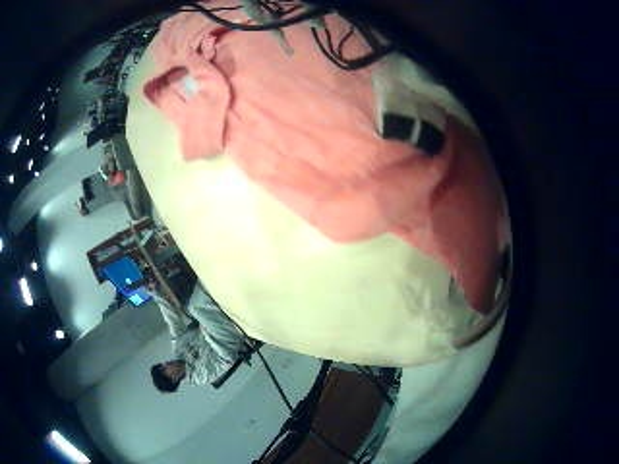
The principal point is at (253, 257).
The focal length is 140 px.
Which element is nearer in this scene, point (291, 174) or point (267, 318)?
point (291, 174)

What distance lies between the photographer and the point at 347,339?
12.7cm

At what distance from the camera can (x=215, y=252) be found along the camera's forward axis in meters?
0.218

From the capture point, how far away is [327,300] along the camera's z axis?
0.123 metres

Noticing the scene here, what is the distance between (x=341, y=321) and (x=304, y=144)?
0.497 feet

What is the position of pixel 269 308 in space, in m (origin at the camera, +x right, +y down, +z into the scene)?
(0.024, 0.073, 0.197)

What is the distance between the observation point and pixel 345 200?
2.45 inches

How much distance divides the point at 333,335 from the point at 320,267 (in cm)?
9.3

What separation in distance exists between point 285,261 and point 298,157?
0.090 metres

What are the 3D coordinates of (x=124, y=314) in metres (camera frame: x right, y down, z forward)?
(-2.072, 0.924, 1.745)

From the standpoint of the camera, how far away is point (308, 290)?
133 mm

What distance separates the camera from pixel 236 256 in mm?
185

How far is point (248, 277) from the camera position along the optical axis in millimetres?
192

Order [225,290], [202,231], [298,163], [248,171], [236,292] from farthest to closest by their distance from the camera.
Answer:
[225,290] → [236,292] → [202,231] → [248,171] → [298,163]

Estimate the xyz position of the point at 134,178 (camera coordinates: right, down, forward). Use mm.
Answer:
(-2302, -1530, 2075)

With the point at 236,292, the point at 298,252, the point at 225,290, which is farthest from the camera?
the point at 225,290

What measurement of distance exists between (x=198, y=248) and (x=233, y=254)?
0.342ft

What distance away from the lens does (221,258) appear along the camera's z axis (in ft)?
0.704

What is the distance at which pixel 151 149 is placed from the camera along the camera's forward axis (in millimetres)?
202

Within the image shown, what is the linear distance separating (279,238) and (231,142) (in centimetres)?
8.7

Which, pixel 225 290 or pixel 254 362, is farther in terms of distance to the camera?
pixel 254 362

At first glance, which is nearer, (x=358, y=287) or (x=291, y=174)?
(x=291, y=174)

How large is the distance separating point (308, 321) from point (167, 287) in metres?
0.987
